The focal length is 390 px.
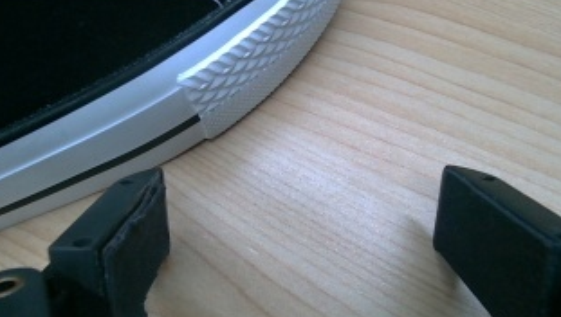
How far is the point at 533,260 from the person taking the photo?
0.065 metres

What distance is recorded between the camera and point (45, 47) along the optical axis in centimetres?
8.3

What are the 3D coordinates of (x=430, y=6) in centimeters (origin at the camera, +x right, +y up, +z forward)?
(5.9, 6.0, 15.5)

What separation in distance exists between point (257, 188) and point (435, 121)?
0.062 metres

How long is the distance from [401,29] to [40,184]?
130 millimetres

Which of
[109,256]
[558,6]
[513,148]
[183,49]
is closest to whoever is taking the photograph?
[109,256]

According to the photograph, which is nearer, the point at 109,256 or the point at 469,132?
the point at 109,256

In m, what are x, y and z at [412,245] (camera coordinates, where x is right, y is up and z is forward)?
(0.036, -0.024, 0.107)

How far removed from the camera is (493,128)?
0.127 m

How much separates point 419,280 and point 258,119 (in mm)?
66

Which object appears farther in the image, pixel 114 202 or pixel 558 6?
pixel 558 6

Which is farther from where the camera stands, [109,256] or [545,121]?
[545,121]

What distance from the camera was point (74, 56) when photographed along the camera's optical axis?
0.086 meters

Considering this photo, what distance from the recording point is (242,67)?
0.107 meters

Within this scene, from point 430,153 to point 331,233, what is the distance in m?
0.041

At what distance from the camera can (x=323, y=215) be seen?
0.111 meters

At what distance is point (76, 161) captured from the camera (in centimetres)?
9.6

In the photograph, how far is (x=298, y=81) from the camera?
0.441ft

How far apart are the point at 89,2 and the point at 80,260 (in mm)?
58

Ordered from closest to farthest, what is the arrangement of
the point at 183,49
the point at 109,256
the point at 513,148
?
the point at 109,256 → the point at 183,49 → the point at 513,148

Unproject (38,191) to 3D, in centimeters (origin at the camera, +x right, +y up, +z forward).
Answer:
(-6.2, -0.9, 9.7)

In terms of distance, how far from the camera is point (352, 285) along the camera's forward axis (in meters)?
0.101
